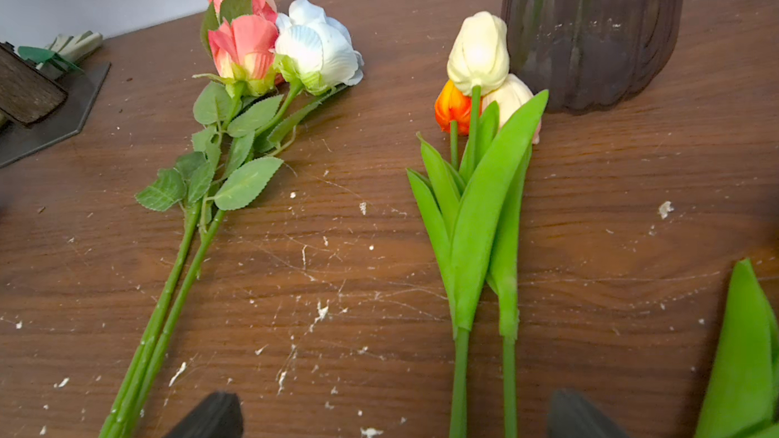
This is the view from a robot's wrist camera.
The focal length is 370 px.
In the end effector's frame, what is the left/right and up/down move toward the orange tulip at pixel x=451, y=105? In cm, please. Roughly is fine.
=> right 4 cm, then up 3 cm
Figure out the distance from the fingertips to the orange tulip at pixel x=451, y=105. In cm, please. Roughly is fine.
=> 19 cm
